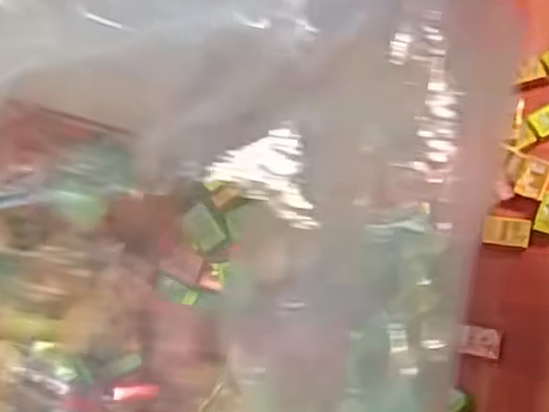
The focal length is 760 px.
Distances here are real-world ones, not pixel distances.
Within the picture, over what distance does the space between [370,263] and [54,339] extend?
16.5 centimetres

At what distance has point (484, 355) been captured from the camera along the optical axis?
1.295 ft

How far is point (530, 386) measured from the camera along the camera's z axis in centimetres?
39.1

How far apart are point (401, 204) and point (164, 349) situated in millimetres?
147

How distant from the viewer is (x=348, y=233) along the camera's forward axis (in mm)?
412

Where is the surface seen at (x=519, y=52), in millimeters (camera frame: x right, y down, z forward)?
(148, -92, 463)

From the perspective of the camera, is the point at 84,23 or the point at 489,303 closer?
the point at 84,23

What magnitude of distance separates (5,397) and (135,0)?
0.193m

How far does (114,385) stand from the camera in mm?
389

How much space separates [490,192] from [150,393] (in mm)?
214

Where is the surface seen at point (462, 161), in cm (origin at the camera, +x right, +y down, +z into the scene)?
(10.5, -2.5, 42.4)

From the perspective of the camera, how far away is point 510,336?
39.9 cm

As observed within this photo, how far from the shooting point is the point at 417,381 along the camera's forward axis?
394 millimetres

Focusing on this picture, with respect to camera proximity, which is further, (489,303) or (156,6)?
(489,303)

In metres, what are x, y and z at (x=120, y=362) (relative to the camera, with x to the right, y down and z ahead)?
(-0.077, 0.080, 0.392)

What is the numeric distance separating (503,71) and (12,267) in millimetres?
293

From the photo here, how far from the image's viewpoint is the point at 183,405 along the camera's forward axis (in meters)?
0.391

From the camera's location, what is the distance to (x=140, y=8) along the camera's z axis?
0.322 meters

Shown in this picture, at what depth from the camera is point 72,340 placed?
15.35 inches

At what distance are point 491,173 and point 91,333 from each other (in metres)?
0.232
